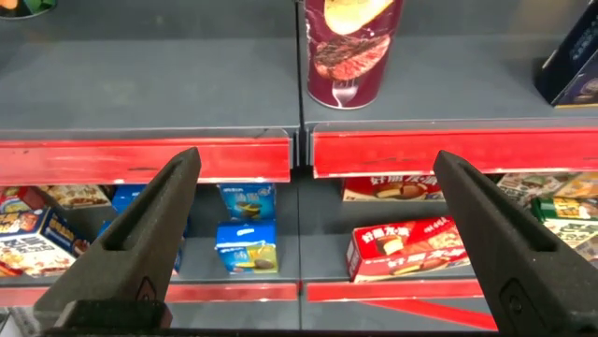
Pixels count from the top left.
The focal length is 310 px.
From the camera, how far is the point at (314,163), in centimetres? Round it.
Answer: Approximately 26 cm.
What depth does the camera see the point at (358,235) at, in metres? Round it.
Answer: 0.52 m or so.
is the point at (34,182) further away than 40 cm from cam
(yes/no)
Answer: No.
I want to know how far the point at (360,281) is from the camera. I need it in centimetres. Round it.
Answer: The point at (360,281) sits about 57 cm away.
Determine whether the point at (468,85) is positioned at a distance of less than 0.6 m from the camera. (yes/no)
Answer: Yes.
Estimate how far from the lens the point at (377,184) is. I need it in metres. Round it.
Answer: The camera is 0.64 m from the point at (377,184).
